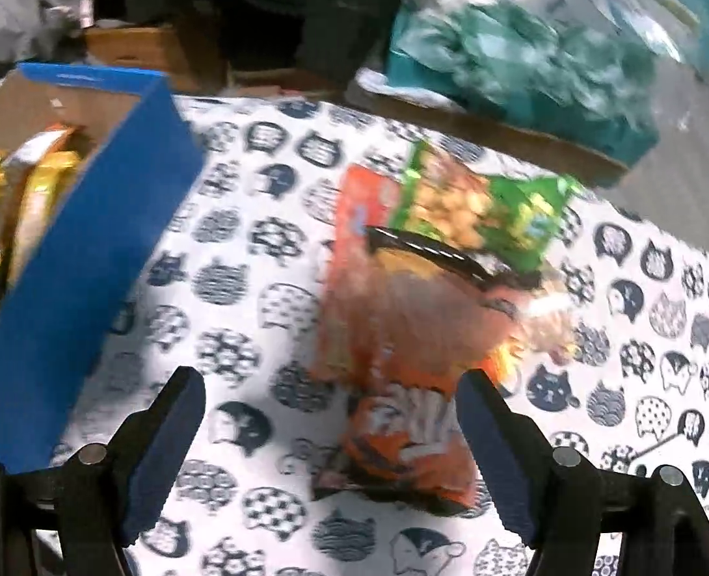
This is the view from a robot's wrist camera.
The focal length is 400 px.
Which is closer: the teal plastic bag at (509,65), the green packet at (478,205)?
The green packet.

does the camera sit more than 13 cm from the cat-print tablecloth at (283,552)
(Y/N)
Y.

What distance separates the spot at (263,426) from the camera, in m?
0.244 m.

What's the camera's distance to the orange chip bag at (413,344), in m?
0.199 m.

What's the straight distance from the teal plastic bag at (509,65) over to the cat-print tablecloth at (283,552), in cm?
42.9 cm.

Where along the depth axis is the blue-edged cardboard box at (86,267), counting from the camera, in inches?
8.6 in.

